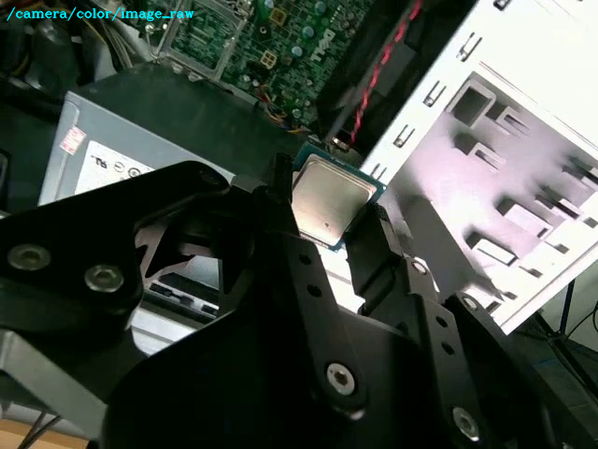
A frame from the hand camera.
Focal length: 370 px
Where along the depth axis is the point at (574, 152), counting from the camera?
About 35.2 centimetres from the camera.

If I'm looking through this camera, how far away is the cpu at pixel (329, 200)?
The camera is 14.8 centimetres from the cpu at pixel (329, 200).

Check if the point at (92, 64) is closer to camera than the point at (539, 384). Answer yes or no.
no

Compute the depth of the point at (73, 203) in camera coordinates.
Around 8.1 centimetres.

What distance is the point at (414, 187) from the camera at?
Somewhere near 36.9 centimetres.

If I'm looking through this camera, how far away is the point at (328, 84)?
Maybe 25.7 centimetres.

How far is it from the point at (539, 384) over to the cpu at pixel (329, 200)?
Close to 8.9 centimetres.

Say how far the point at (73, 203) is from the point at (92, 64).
Close to 28.4 centimetres.

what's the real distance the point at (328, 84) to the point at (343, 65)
That's roughly 1.6 centimetres.

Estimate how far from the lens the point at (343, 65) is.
Looks like 25.0 centimetres.

